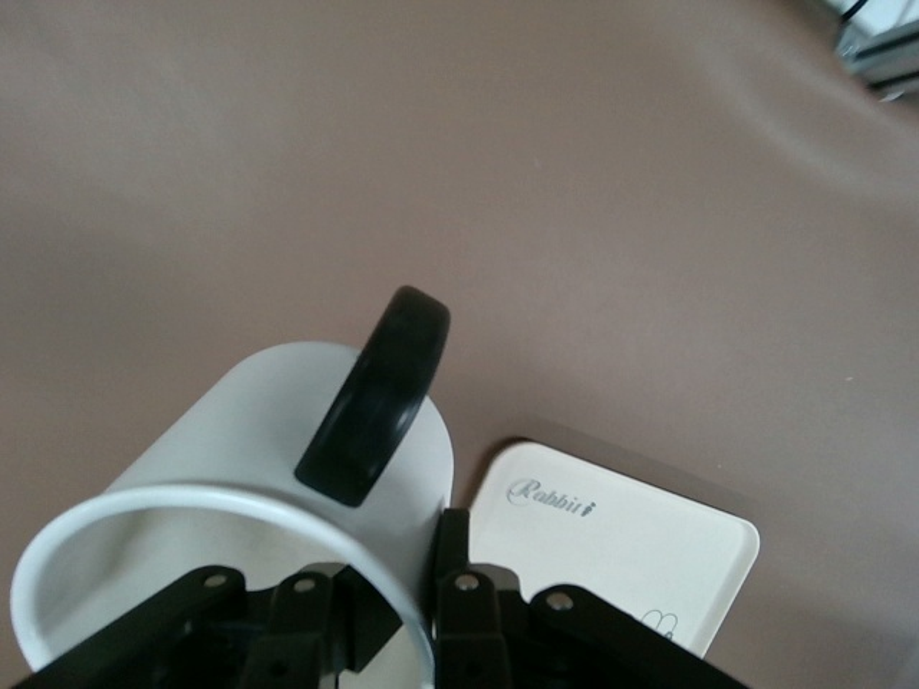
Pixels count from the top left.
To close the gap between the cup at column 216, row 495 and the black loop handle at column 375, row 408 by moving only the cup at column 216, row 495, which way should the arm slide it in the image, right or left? right
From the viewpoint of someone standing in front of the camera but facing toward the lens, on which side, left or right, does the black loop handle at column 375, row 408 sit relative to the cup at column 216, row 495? left
